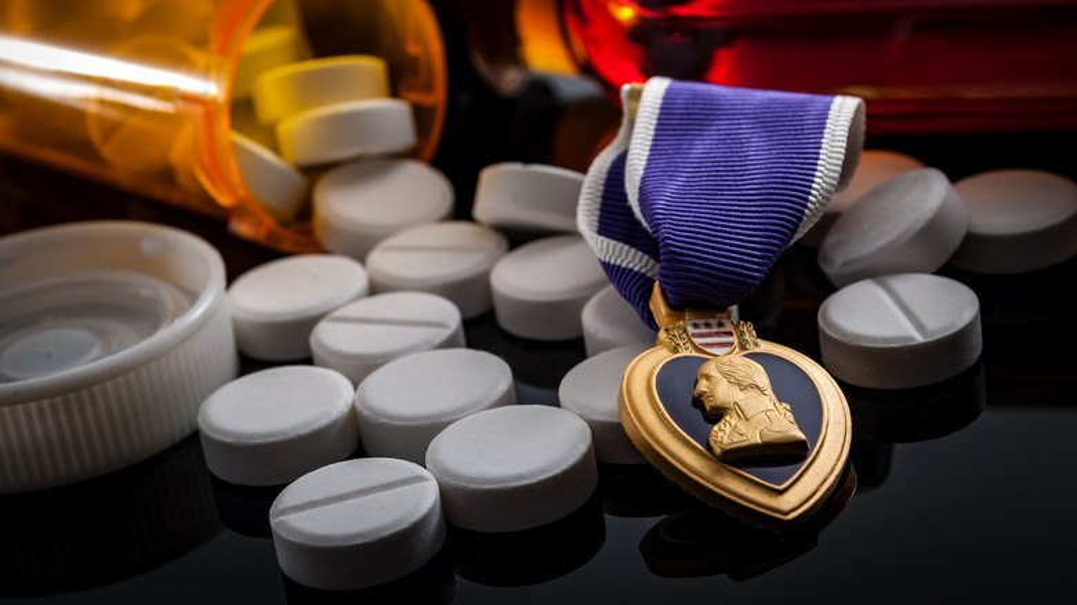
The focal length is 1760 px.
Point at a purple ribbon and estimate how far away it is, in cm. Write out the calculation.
Pixel: (713, 188)
Edges: (597, 252), (862, 102)
Size in pixels = sqrt((862 - 597)**2 + (252 - 102)**2) = 305 px
True size ~ 2.6 cm
Distance from the camera = focal length * true size / size in pixels = 1760 * 2.6 / 305 = 15.0 cm
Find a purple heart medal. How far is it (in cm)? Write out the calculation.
Pixel: (702, 264)
Edges: (702, 86), (747, 521)
Size in pixels = sqrt((747 - 702)**2 + (521 - 86)**2) = 437 px
True size ~ 3.6 cm
Distance from the camera = focal length * true size / size in pixels = 1760 * 3.6 / 437 = 14.5 cm
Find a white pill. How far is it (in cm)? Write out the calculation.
Pixel: (512, 467)
Edges: (437, 478), (594, 456)
Size in pixels = sqrt((594 - 437)**2 + (478 - 456)**2) = 159 px
True size ~ 1.2 cm
Distance from the camera = focal length * true size / size in pixels = 1760 * 1.2 / 159 = 13.3 cm
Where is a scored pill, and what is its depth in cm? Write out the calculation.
Pixel: (356, 524)
Edges: (274, 542), (441, 506)
Size in pixels = sqrt((441 - 274)**2 + (542 - 506)**2) = 171 px
True size ~ 1.2 cm
Distance from the camera = focal length * true size / size in pixels = 1760 * 1.2 / 171 = 12.4 cm
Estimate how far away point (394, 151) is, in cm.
18.4
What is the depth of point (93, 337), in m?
0.156
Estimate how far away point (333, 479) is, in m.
0.130
